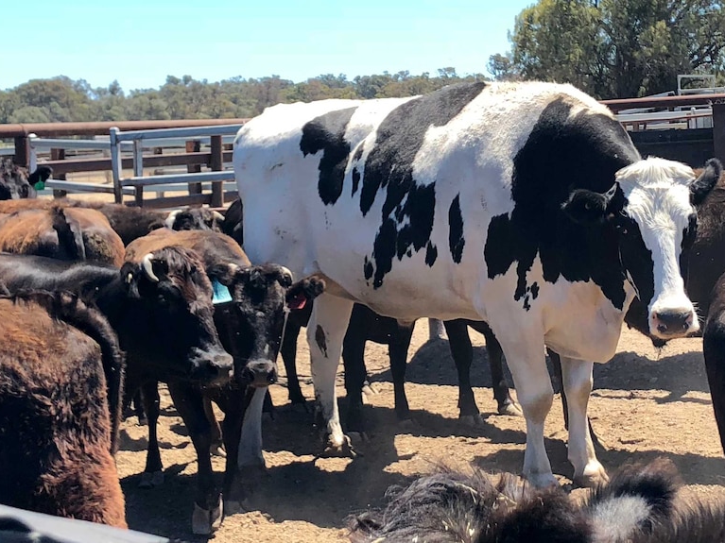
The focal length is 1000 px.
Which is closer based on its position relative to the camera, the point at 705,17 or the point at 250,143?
the point at 250,143

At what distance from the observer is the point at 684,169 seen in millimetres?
5557

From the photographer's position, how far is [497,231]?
19.6 ft

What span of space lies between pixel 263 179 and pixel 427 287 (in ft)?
5.53

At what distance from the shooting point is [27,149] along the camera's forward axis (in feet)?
38.1

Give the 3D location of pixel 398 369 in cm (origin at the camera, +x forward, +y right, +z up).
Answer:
(814, 29, -80)

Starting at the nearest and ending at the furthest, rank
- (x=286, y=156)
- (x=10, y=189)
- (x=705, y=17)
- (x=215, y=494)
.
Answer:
1. (x=215, y=494)
2. (x=286, y=156)
3. (x=10, y=189)
4. (x=705, y=17)

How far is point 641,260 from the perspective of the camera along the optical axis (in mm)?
5405

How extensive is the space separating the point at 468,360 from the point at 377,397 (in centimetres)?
112

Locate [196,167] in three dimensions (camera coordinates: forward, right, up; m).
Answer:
(14.10, -2.34, 1.47)

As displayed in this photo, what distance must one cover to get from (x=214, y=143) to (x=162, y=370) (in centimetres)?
736

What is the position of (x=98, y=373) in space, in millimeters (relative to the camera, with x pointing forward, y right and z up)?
(3519, -929, -359)

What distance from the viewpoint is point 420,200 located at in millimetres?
6364

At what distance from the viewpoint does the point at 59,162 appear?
12.8m

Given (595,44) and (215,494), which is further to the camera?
(595,44)

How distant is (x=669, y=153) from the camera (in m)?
11.1

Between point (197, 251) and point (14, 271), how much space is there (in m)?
1.14

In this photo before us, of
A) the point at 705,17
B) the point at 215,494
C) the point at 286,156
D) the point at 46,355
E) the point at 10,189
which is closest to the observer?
the point at 46,355

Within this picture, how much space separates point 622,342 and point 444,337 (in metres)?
1.82

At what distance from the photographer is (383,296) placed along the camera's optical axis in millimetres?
6807

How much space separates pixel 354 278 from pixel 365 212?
490 millimetres

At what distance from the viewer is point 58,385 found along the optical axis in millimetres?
3338
